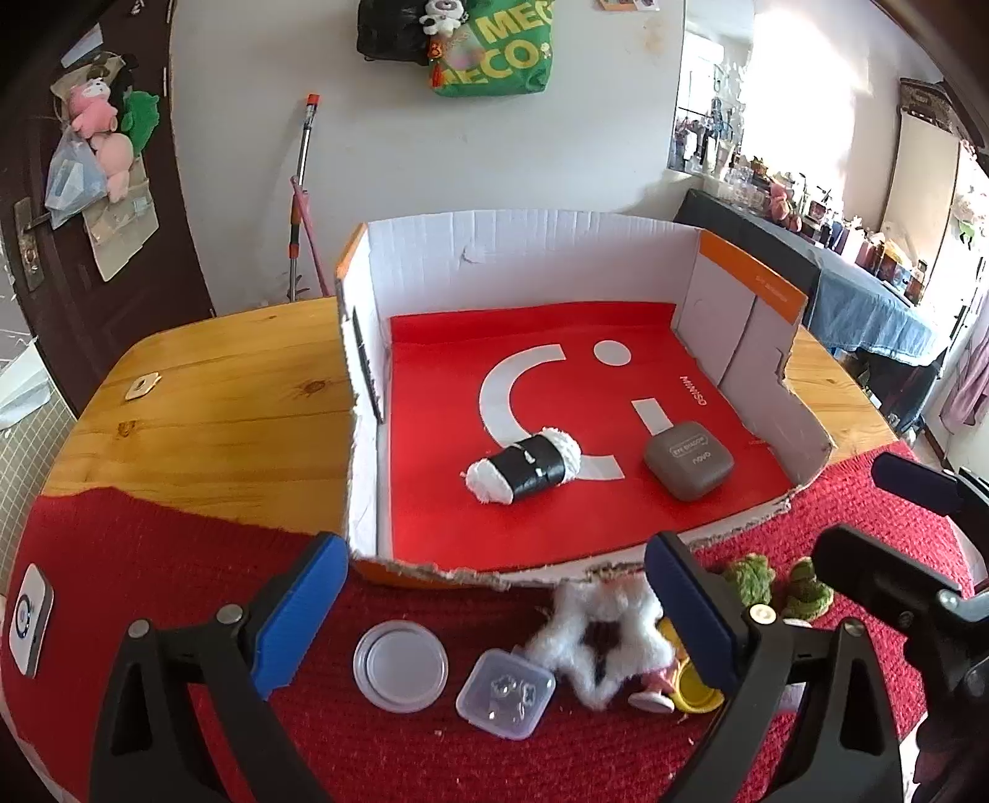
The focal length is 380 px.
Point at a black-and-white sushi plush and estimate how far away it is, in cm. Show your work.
Location: (526, 473)
Edges: (473, 494), (578, 445)
Size in the image = sqrt((578 - 473)^2 + (494 - 445)^2) = 116 px
Actual size: about 6.3 cm
Depth = focal length * actual size / size in the image = 380 * 6.3 / 116 = 20.6 cm
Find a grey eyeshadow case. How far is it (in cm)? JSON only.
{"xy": [688, 461], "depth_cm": 19.8}
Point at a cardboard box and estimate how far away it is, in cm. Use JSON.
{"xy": [532, 254], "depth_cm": 27.2}
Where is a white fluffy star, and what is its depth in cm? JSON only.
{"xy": [597, 637], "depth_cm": 14.3}
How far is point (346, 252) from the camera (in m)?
0.174
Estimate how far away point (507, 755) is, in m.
0.114
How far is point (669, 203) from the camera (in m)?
1.061
